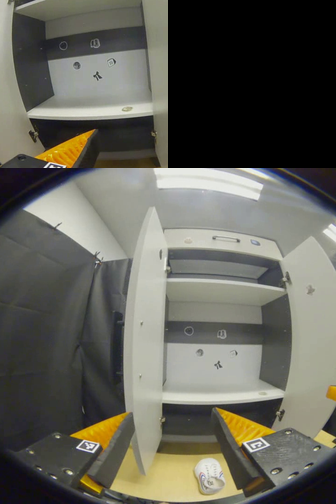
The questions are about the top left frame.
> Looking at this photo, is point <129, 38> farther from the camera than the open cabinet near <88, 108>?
yes
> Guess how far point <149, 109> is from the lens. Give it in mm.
396 mm
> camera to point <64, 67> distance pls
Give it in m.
0.747 m
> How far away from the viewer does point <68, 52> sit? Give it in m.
0.721 m
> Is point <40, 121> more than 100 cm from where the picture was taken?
no
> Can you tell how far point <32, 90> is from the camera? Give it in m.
0.605 m
